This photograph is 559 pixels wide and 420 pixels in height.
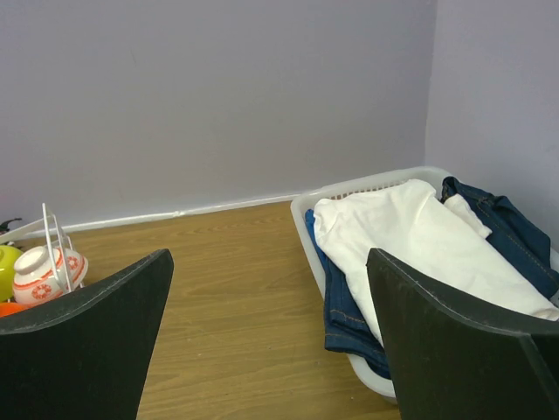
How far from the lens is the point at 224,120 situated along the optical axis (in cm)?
67.9

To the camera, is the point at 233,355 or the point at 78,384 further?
the point at 233,355

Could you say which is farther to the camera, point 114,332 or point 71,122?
point 71,122

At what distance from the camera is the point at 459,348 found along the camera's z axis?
71 millimetres

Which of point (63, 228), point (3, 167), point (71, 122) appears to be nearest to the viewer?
point (71, 122)

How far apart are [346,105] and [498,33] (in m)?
0.277

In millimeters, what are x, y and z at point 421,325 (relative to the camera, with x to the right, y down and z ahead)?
(37, 30, 91)

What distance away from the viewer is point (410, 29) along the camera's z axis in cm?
60.2

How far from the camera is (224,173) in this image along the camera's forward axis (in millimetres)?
746

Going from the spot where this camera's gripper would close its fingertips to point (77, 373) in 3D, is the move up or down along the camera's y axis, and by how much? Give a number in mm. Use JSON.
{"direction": "down", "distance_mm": 19}

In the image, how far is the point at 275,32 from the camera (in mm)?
595

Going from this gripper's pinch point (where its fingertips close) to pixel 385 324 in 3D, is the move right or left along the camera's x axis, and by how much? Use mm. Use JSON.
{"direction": "right", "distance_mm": 43}

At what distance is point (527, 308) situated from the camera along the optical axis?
0.346 metres

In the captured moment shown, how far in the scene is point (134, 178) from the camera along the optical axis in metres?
0.741

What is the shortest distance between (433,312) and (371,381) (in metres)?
0.255

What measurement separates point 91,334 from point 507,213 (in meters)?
0.479

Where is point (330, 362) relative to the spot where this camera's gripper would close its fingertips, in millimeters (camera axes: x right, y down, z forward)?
(68, 171, 283)

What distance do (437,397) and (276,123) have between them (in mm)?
647

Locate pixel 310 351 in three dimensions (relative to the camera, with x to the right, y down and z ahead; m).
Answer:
(0.038, 0.182, 0.449)

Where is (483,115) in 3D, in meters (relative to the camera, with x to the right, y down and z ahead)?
(0.305, -0.146, 0.513)

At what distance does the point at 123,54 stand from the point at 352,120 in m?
0.443

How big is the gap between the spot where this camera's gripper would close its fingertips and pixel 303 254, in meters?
0.460

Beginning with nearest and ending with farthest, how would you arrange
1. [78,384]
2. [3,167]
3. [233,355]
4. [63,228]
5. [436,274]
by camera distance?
[78,384] → [436,274] → [233,355] → [3,167] → [63,228]

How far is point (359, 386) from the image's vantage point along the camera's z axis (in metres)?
0.402

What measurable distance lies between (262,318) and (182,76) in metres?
0.451

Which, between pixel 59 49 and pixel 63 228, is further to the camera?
pixel 63 228

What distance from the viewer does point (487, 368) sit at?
6.1 cm
